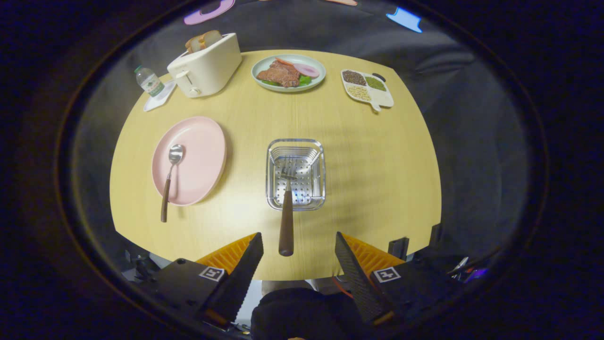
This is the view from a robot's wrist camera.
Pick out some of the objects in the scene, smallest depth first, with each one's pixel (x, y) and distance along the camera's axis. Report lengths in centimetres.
spoon with brown handle: [176, 152], 26.1 cm
pink plate: [201, 165], 28.2 cm
brown steak: [286, 75], 30.1 cm
plate with steak: [280, 72], 30.4 cm
white divided tray: [379, 98], 36.0 cm

